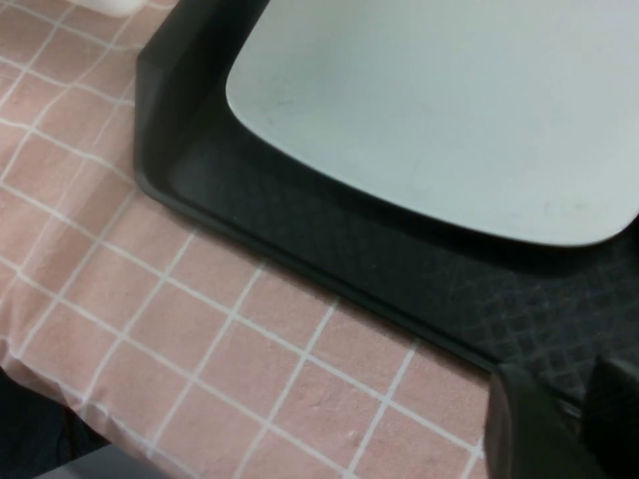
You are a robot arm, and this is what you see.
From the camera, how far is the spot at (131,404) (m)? 0.335 m.
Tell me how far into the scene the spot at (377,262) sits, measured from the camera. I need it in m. 0.329 m.
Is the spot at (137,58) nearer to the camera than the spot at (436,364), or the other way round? The spot at (436,364).
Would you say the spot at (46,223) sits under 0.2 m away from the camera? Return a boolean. False
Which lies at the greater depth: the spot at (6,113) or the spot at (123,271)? The spot at (6,113).
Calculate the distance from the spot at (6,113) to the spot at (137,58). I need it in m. 0.109 m.
